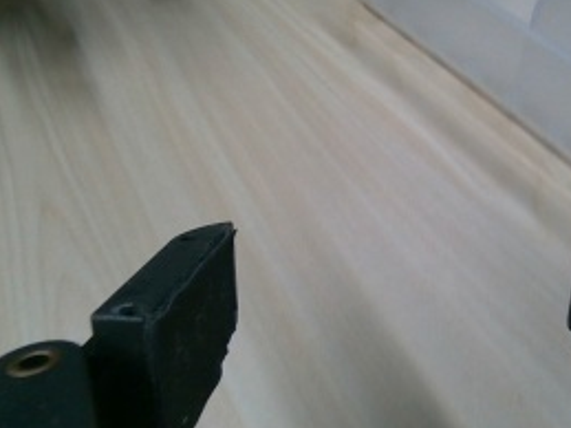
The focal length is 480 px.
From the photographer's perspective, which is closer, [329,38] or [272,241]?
[272,241]

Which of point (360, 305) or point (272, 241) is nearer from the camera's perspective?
point (360, 305)

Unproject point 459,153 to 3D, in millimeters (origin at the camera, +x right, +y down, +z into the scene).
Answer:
(76, -27, 201)

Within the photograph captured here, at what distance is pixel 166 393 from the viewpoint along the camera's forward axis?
0.071 meters

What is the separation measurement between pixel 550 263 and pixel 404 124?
0.089 metres

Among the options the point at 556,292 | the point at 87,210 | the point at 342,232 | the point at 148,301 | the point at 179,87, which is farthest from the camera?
the point at 179,87

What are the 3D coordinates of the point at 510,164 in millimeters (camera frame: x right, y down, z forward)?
(96, -21, 193)

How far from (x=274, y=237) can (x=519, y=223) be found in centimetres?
9.7

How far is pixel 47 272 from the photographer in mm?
206

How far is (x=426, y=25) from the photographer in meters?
0.223

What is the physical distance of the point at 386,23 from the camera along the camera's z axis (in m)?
0.260

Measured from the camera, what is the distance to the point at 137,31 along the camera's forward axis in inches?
11.55

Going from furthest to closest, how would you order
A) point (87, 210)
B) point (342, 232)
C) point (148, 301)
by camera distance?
point (87, 210), point (342, 232), point (148, 301)

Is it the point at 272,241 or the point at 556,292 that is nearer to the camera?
the point at 556,292

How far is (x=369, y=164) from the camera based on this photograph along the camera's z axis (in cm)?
20.7

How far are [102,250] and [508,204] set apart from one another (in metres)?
0.166

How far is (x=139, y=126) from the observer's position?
0.246m

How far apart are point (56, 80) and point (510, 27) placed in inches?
9.18

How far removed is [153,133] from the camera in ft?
0.793

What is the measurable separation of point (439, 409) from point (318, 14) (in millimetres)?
221

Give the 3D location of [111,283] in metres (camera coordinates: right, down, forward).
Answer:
(-0.066, 0.027, 0.197)

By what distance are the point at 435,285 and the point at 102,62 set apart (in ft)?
0.719

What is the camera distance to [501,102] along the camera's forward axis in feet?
0.671
